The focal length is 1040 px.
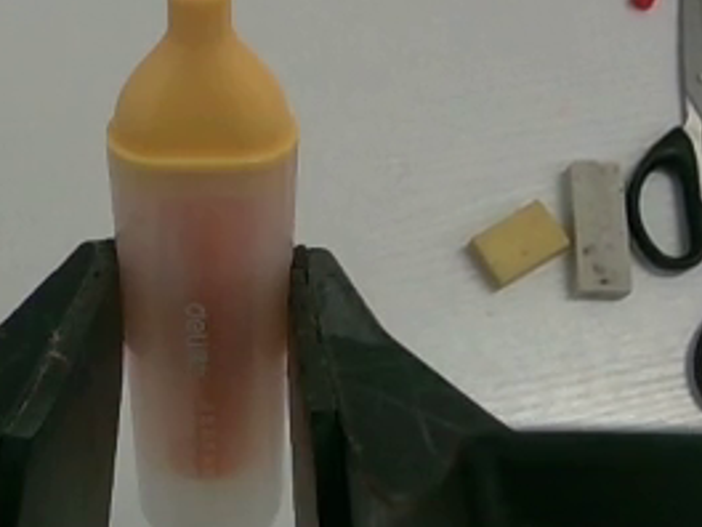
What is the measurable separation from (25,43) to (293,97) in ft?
0.401

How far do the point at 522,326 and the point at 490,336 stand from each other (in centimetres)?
1.3

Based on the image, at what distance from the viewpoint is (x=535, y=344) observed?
41.2 centimetres

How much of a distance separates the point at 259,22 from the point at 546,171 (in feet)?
0.453

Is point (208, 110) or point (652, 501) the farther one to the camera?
point (208, 110)

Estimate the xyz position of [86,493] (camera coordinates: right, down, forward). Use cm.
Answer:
(-2.8, 2.4, 10.9)

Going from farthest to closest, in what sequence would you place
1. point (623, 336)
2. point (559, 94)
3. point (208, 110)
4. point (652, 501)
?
point (559, 94)
point (623, 336)
point (208, 110)
point (652, 501)

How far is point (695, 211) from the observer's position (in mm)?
424

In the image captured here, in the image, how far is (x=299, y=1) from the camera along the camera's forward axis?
45.2 centimetres

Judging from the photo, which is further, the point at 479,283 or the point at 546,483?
the point at 479,283

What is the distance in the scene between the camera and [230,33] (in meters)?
0.121

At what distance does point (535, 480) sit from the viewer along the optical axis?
36 millimetres

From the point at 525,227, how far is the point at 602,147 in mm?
53

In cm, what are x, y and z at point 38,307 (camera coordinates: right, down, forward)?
(-3.5, 0.5, 11.5)

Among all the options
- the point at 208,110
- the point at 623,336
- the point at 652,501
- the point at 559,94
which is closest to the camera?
the point at 652,501

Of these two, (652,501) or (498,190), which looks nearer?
(652,501)

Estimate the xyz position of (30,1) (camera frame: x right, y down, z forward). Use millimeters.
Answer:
(-144, -118, 448)

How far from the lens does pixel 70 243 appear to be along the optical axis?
0.417 m

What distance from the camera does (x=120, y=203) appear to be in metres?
0.134

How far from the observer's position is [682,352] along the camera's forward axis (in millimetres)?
413

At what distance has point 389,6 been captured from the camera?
0.452m

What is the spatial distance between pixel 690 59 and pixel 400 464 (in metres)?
0.409

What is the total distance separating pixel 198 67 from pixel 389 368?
45 millimetres
